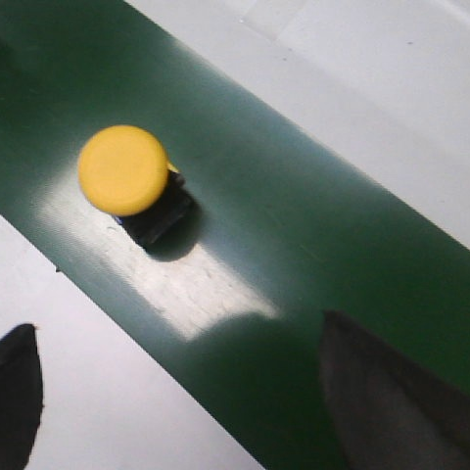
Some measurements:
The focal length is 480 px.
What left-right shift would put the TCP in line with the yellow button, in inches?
left: 0.9

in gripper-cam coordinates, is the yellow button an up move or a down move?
up

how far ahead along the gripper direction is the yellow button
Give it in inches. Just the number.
3.4

